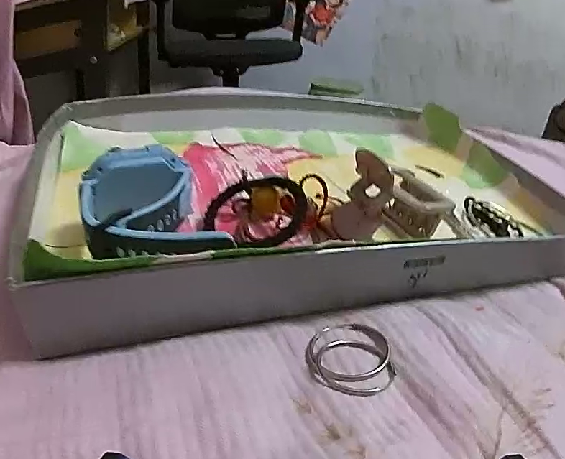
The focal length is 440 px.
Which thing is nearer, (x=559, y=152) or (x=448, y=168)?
(x=448, y=168)

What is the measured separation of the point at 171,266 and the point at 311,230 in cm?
11.2

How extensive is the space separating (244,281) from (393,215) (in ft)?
0.347

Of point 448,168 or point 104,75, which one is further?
point 104,75

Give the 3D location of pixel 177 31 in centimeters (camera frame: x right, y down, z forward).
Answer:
(-45.1, -87.6, 175.4)

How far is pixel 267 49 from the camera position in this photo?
1.548 meters

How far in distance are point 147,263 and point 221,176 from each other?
6.14 inches

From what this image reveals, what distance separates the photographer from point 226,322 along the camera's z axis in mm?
165

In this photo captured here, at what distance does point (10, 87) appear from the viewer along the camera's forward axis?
0.777 meters

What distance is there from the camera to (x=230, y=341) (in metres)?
0.158

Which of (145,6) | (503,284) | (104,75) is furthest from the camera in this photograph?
(145,6)

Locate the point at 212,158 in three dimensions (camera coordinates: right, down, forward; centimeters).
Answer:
(-5.0, -5.2, 31.5)

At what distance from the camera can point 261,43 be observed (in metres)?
1.599

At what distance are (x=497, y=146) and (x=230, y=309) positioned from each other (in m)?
0.528

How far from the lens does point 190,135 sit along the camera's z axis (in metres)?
0.359

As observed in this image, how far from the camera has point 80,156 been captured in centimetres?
29.5

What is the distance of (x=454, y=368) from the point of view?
15.2 cm
